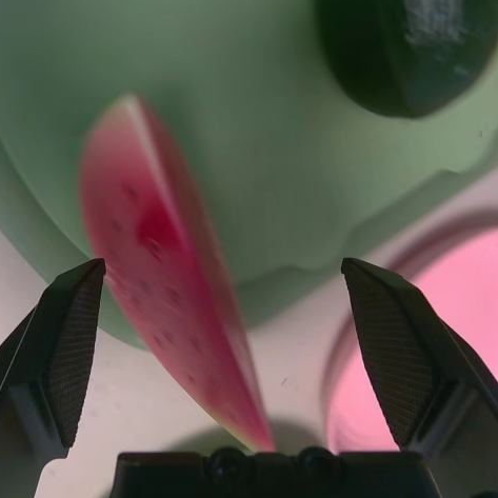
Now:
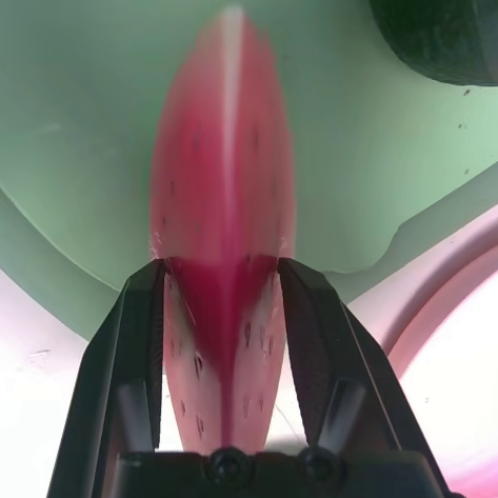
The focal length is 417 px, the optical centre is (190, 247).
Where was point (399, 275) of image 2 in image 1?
hidden
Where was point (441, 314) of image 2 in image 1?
hidden
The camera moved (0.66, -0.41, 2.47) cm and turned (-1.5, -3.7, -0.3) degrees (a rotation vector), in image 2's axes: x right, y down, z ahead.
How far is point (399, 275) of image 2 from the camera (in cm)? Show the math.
Same point in image 1: hidden, so can't triangulate
Estimated depth: about 19.4 cm
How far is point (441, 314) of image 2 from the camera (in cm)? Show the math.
Same point in image 1: hidden, so can't triangulate
Estimated depth: about 19.2 cm
